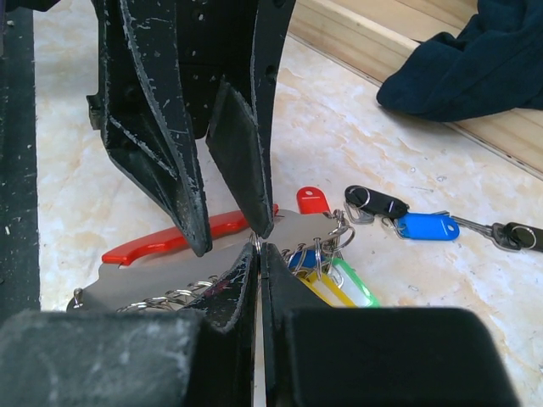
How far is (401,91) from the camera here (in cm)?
31.2

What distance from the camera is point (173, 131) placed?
136 mm

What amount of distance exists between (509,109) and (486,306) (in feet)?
0.568

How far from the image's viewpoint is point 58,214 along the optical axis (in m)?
0.229

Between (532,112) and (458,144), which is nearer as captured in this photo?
(532,112)

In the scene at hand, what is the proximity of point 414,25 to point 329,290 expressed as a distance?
0.441 meters

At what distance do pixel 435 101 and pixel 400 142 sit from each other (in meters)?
0.045

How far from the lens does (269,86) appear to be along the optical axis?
0.535 feet

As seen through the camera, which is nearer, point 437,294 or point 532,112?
point 437,294

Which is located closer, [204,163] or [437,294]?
[437,294]

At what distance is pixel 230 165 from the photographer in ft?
0.607

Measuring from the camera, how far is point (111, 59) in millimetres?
140

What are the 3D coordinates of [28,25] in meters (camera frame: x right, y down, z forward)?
(-0.281, -0.210, 0.380)

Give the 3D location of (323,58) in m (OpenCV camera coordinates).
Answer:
(0.062, -0.175, 0.393)

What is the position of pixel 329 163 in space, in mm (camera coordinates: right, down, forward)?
(50, -37, 285)

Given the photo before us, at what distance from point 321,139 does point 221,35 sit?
162mm

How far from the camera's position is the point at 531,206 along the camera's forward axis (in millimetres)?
278

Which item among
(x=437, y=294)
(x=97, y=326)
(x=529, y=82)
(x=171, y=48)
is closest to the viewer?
(x=97, y=326)

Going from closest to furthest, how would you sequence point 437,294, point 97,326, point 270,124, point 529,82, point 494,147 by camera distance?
point 97,326, point 270,124, point 437,294, point 529,82, point 494,147

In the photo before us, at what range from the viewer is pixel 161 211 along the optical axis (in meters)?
0.239

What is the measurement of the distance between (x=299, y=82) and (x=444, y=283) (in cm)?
24.4

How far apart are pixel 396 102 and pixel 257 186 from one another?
0.215 meters

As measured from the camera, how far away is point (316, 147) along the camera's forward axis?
297mm
